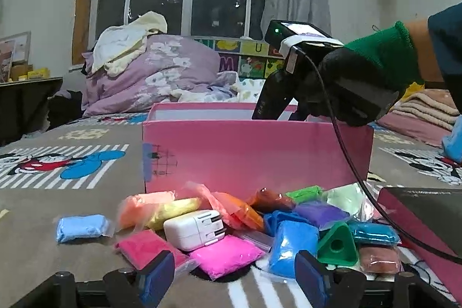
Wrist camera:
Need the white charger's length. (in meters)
About 0.05 metres.
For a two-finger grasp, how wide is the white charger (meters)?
About 0.03 metres.
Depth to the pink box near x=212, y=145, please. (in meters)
About 0.29 metres.
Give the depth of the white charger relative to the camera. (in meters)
About 0.24 metres.
